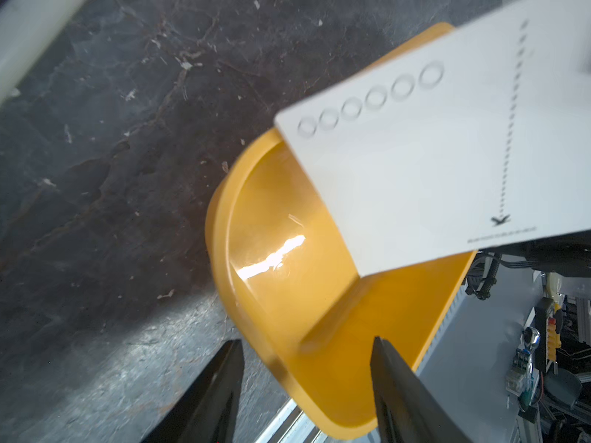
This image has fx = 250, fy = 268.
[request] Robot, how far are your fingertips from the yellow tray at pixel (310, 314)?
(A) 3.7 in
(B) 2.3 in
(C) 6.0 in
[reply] (A)
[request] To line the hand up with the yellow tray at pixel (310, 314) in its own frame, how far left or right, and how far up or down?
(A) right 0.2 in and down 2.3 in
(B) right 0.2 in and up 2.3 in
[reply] (A)
